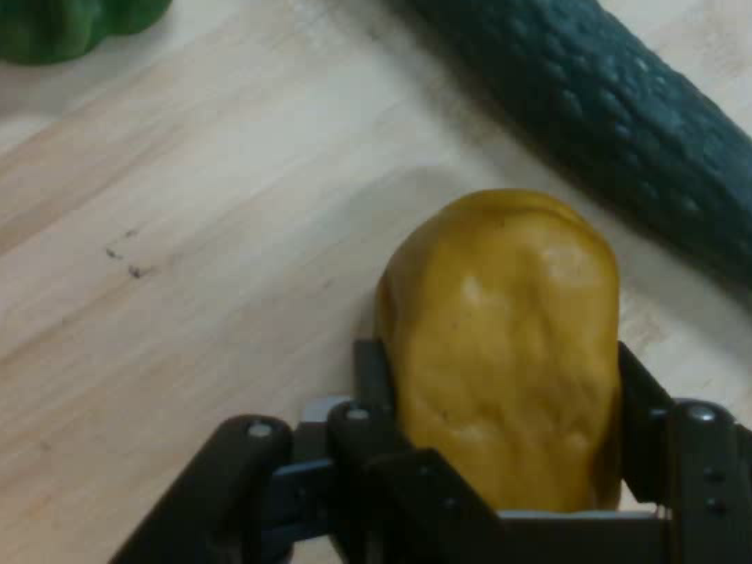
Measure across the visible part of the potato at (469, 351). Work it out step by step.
True size ≈ 4.4 cm
Opposite edges: (388, 354), (617, 348)
Size in pixels = √((617 - 388)² + (354 - 348)²) = 229 px
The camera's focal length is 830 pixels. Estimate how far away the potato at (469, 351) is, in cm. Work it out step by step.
Depth = focal length × true size / size in pixels = 830 × 4.4 / 229 = 15.9 cm
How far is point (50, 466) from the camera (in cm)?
21.4
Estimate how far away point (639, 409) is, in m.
0.15
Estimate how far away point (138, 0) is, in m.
0.22
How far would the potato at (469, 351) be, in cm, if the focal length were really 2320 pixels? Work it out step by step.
Depth = focal length × true size / size in pixels = 2320 × 4.4 / 229 = 44.6 cm
